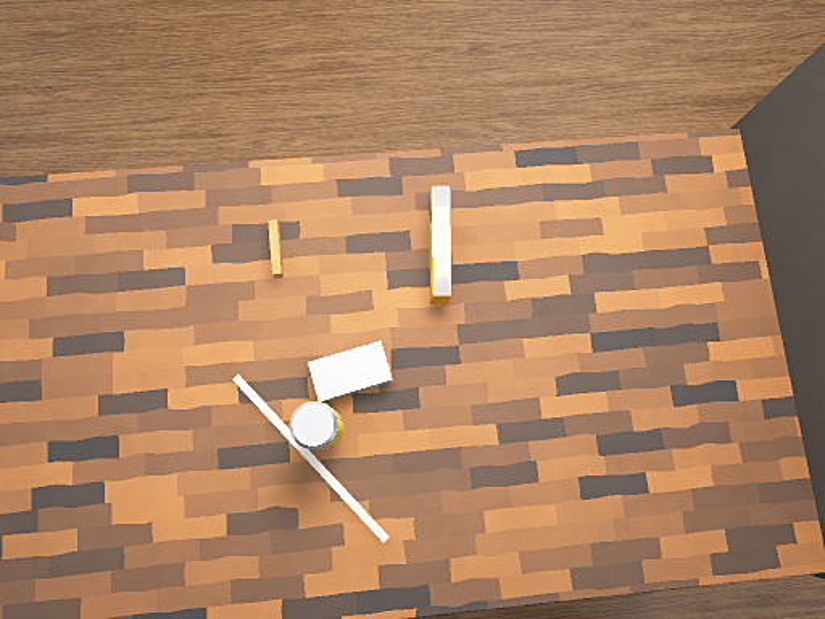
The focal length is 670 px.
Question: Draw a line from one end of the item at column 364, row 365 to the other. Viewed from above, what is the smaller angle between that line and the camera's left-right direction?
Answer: 17°

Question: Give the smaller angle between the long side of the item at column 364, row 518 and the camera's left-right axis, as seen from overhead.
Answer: 46°

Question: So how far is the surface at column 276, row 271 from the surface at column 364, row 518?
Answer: 33.7 centimetres

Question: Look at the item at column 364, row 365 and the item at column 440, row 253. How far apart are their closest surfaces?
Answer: 8.5 centimetres

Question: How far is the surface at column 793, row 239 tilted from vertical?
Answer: 0°

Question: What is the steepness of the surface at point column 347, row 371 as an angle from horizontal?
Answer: 0°

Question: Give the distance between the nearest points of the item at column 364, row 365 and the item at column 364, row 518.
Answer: 5.1 centimetres

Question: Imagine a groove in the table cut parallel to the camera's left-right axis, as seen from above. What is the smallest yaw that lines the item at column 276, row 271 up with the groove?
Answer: 83°

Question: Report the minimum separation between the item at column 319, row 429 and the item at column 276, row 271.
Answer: 18.3 centimetres

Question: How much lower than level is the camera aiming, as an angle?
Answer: 78°

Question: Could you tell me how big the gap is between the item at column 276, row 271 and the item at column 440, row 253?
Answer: 19.8 centimetres

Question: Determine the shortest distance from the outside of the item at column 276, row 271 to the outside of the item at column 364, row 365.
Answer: 12.5 centimetres

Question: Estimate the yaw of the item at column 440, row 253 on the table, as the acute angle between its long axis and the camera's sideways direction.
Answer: 90°

